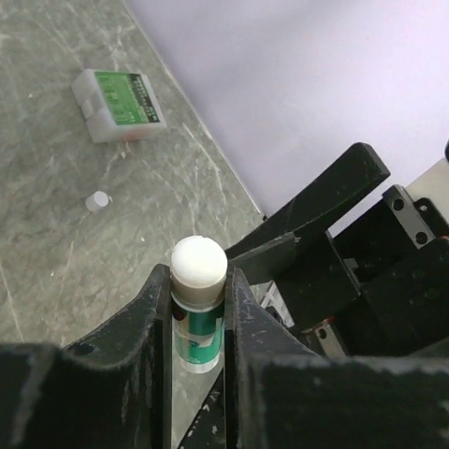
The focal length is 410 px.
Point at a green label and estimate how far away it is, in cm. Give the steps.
Position in the image: (124, 91)
Edge pixels: (117, 72), (138, 123)
Apparent size = sqrt((138 - 117)^2 + (123 - 72)^2) = 55 px
Real size ≈ 7.4 cm
Distance = focal length * real size / apparent size = 410 * 7.4 / 55 = 55.2 cm
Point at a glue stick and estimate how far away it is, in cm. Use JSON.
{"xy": [198, 261], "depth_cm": 12.1}
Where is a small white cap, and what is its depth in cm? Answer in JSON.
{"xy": [97, 200], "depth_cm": 48.2}
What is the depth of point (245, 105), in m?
0.721
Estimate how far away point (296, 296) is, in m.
0.232
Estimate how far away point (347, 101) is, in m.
0.641
